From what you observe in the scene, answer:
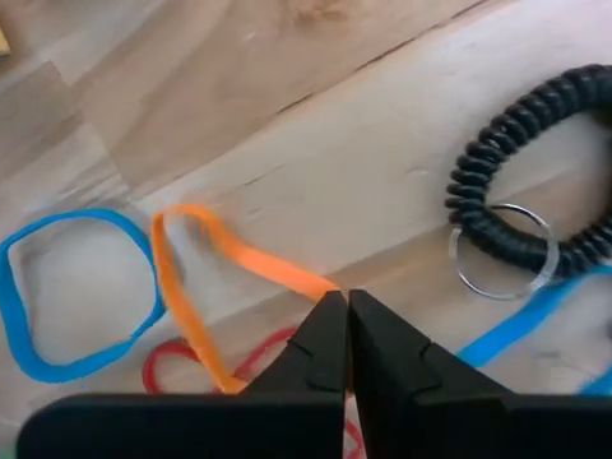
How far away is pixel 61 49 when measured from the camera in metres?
0.106

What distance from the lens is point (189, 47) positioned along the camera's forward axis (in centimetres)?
10.3

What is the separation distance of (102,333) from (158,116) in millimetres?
73

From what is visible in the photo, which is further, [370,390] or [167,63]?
[167,63]

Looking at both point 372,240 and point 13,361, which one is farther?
point 13,361

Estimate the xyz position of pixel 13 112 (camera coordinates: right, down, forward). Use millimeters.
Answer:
(-81, -32, 114)

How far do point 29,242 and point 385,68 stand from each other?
0.116 meters

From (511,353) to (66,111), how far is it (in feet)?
0.465

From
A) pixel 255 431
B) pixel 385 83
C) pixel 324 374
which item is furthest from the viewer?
pixel 385 83

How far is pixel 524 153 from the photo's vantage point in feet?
0.328

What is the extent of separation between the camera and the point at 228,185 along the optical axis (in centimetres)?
11.3

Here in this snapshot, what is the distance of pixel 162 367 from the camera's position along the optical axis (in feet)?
0.445

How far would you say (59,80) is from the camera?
4.30 inches

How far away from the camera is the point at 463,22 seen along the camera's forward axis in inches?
3.68

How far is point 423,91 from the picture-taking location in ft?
0.325

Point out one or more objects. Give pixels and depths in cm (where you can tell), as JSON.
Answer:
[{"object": "black coil", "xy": [495, 148], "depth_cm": 9.4}, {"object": "metal ring", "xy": [551, 262]}]

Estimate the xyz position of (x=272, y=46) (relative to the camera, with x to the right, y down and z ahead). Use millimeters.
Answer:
(-8, -44, 100)
